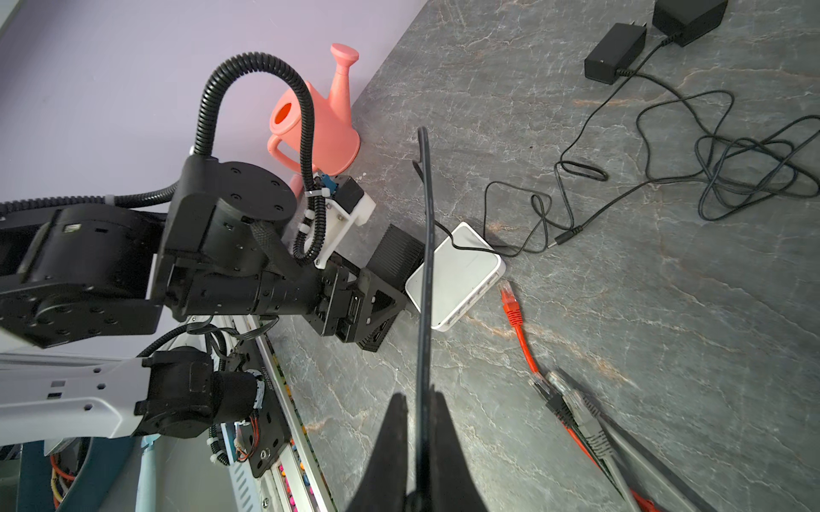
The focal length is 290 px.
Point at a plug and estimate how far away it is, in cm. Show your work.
Pixel: (622, 45)
Endpoints: (601, 39), (630, 64)
Size in the image = sqrt((630 - 601)**2 + (64 - 39)**2) = 38 px
Physical size ~ 4.0 cm
Distance from the camera = focal length * physical size / size in the image = 290 * 4.0 / 38 = 30.5 cm
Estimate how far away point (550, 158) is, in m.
0.331
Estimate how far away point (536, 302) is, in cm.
28.6
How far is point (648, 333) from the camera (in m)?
0.235
